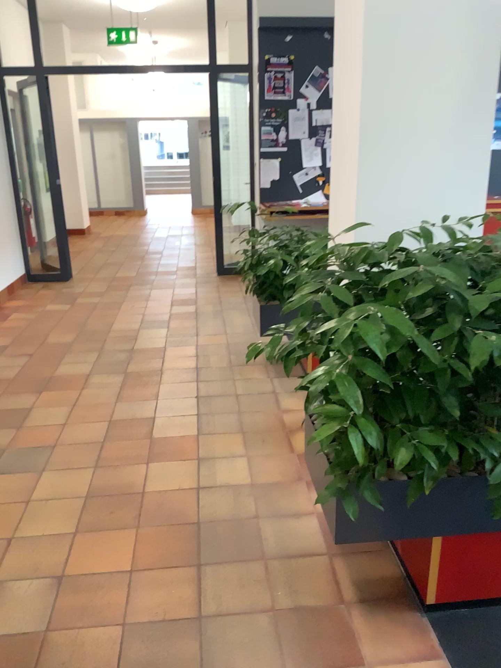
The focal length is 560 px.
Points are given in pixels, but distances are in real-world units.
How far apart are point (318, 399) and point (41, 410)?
240cm

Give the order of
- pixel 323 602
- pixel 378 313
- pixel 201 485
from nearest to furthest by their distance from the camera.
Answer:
pixel 378 313 < pixel 323 602 < pixel 201 485

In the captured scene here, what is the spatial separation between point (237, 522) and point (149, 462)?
658 millimetres

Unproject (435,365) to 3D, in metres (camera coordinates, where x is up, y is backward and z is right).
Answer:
(-0.10, -1.50, 0.50)

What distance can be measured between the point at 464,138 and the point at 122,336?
3.11 m

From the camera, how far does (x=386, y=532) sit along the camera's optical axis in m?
1.73

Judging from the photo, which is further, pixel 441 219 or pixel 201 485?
pixel 201 485

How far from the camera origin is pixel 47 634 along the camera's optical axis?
181cm

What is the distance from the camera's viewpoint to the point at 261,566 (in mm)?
2078

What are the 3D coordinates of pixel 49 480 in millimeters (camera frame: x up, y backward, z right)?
(-730, -2652, -951)

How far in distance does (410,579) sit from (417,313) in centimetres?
96

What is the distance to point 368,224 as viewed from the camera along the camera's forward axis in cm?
231

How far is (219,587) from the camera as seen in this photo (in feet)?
6.50

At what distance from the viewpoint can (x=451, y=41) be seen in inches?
89.4

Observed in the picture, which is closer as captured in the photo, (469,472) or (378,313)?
(378,313)

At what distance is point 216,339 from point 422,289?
3.00 metres

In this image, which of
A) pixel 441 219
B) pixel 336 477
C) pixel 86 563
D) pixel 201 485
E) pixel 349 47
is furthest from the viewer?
pixel 201 485

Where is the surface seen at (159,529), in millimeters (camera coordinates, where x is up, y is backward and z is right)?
(-835, -2291, -371)

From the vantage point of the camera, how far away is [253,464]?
2.76m

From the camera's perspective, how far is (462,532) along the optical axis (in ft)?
5.76

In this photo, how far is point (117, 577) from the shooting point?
80.3 inches

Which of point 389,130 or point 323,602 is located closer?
point 323,602

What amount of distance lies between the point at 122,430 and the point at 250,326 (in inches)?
61.2
